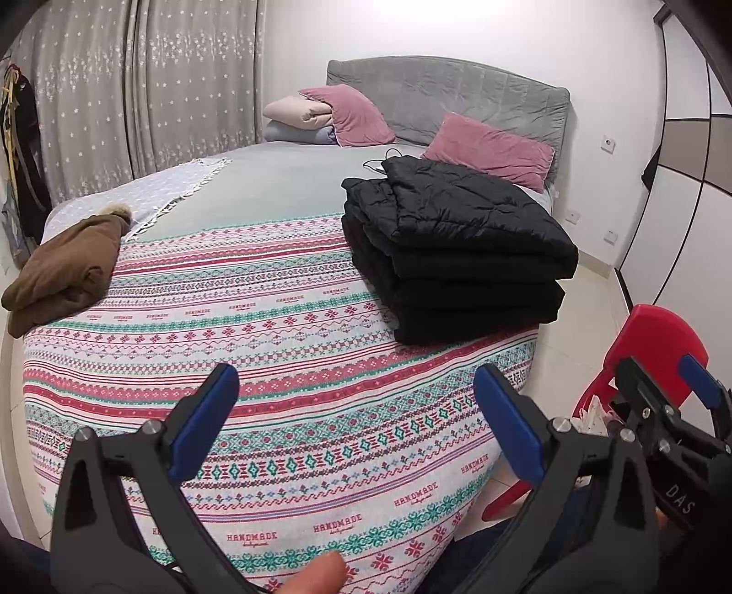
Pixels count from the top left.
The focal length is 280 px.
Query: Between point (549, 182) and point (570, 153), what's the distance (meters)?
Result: 0.32 m
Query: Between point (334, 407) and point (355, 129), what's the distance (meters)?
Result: 1.60 m
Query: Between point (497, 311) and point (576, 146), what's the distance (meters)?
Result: 1.49 m
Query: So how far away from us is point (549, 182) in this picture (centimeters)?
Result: 109 cm
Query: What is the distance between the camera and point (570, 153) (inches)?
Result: 43 in
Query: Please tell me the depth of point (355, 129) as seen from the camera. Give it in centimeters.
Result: 146 cm
